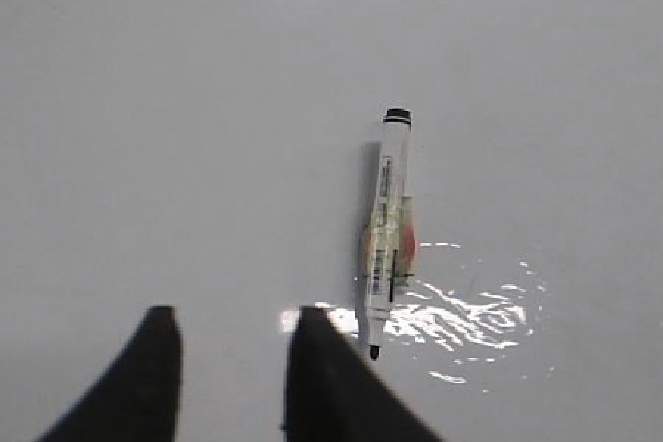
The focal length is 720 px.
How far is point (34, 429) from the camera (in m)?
0.390
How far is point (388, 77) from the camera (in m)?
0.445
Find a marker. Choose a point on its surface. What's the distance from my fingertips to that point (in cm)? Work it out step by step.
Where the fingertips would meet: at (234, 358), depth ≈ 11.6 cm
Marker: at (391, 240), depth ≈ 39.3 cm
Forward = object depth − fingertip depth = 39.3 − 11.6 = 27.7 cm
Right of the fingertips ≈ 8.4 cm
Down from the fingertips ≈ 1.5 cm
Total distance = √(forward² + right² + down²) = √(27.7² + 8.4² + 1.5²) = 29.0 cm
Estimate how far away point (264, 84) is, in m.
0.443
